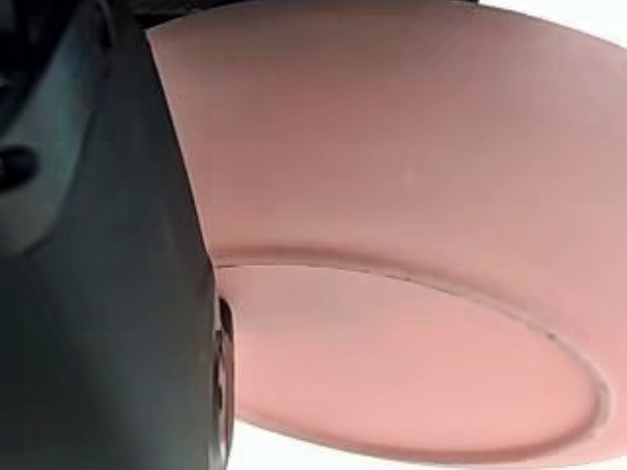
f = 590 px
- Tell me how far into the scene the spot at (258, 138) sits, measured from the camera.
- 3.8 inches
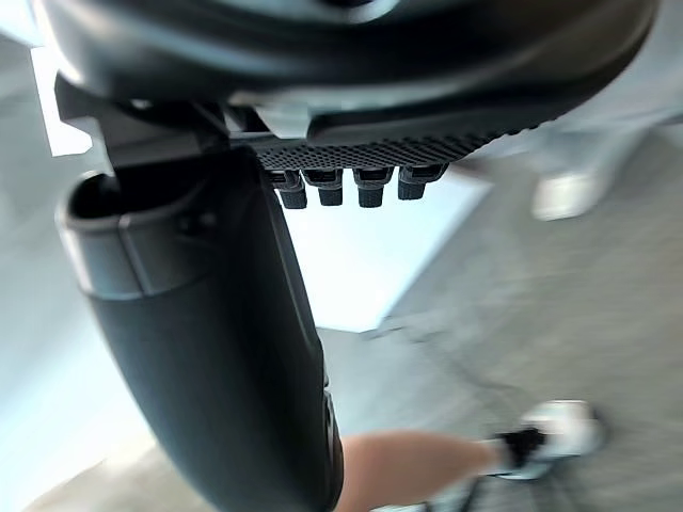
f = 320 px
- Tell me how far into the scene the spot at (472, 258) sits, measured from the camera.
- 37.6 inches
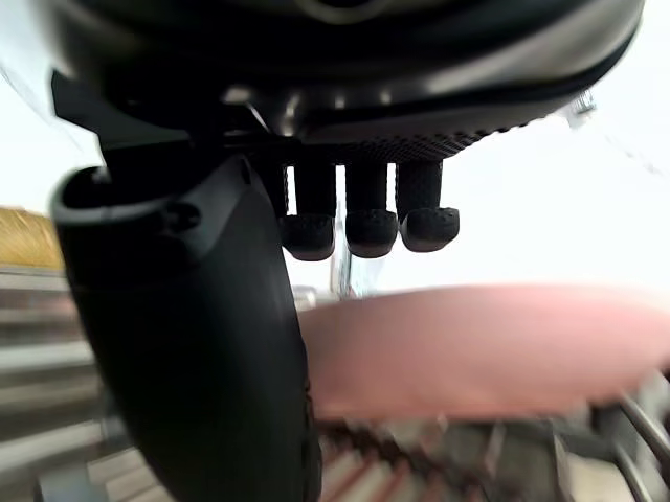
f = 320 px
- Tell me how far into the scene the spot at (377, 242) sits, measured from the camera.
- 5.0 inches
